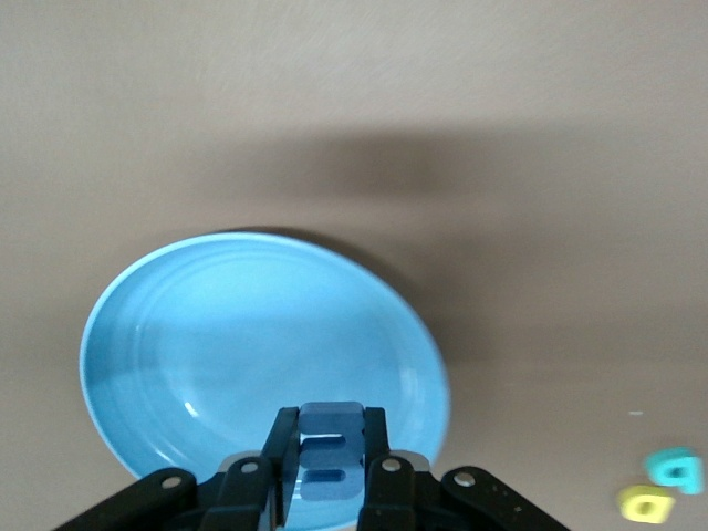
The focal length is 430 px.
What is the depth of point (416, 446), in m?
0.240
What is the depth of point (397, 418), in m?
0.242
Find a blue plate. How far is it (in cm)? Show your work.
Location: (227, 329)
Edges: (80, 368), (430, 338)
Size in pixels = sqrt((430 - 80)^2 + (368 - 338)^2) = 351 px
True size ≈ 18.3 cm
Distance = focal length * true size / size in pixels = 430 * 18.3 / 351 = 22.4 cm
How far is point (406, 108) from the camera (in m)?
0.196
